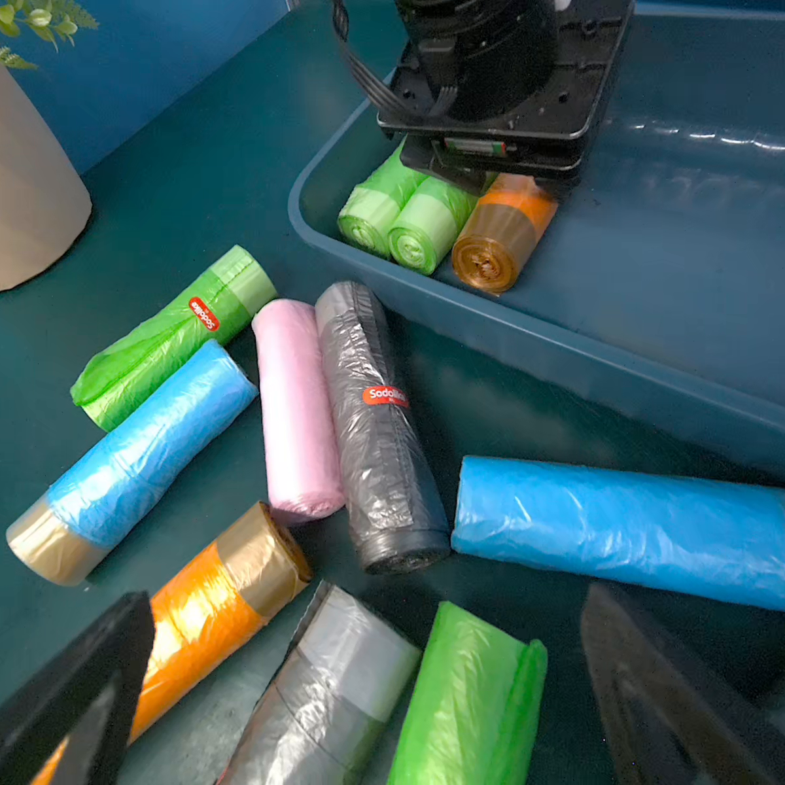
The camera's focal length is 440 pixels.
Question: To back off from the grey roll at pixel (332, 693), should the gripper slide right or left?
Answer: right

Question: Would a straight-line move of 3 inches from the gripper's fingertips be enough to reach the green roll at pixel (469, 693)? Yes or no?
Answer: no

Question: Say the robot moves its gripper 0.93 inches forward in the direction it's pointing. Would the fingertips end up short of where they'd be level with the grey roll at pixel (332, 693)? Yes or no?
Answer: yes

